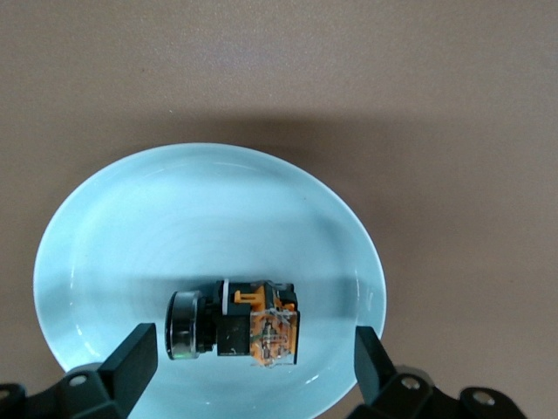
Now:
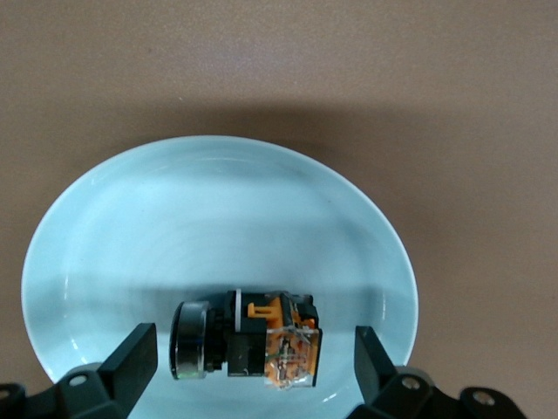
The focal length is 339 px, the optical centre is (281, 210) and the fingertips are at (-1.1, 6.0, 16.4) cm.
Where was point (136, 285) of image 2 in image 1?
[135, 278]
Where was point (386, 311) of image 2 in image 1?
[360, 297]
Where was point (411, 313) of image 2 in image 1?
[381, 299]
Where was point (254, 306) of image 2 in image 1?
[240, 293]
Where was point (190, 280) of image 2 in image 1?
[183, 271]
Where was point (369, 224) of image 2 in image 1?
[342, 221]
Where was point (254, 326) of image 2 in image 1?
[240, 309]
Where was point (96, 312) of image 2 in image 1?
[99, 302]
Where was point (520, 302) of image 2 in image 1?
[481, 286]
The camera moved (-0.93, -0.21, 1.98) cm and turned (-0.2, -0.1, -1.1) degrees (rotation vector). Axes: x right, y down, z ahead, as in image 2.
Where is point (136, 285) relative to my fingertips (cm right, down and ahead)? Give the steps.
In image 1: (135, 278)
Lens distortion: small
Corrected for the turn = (135, 278) rotated by (0.2, 0.1, 1.1) degrees = (135, 274)
Shift in y = 274 - 285 = -11 px
Pixels from centre = 274 - 210 = 64 px
Depth = (focal length * move down - pixels from centre * move ahead) / shift = (339 * (-0.21) - 64 * 1.98) / (-11) = (-71.19 - 126.72) / (-11) = -197.91 / (-11) = 18.0 cm
Right of the camera = (x - centre x) * depth / focal length = (136 - 281) * 18.0 / 339 = -7.7 cm
Down from the camera = (y - centre y) * depth / focal length = (285 - 210) * 18.0 / 339 = 4.0 cm
From the fingertips = (right, down, depth) - fingertips = (-7.7, 4.0, 18.0) - (-1.1, 6.0, 16.4) = (-6.6, -2.0, 1.6) cm
Between the fingers? no
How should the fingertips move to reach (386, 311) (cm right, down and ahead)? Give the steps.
In image 1: (360, 297)
Lens distortion: small
Corrected for the turn = (360, 297) rotated by (0.2, 0.1, 1.1) degrees = (359, 297)
Shift in x = 359 - 386 = -27 px
Pixels from centre = 359 - 281 = 78 px
Depth = (focal length * move right - pixels from centre * move ahead) / shift = (339 * (-0.93) - 78 * 1.98) / (-27) = (-315.27 - 154.44) / (-27) = -469.71 / (-27) = 17.4 cm
Right of the camera = (x - centre x) * depth / focal length = (386 - 281) * 17.4 / 339 = 5.4 cm
Down from the camera = (y - centre y) * depth / focal length = (311 - 210) * 17.4 / 339 = 5.2 cm
From the fingertips = (right, down, depth) - fingertips = (5.4, 5.2, 17.4) - (-1.1, 6.0, 16.4) = (6.5, -0.8, 1.0) cm
Between the fingers? no
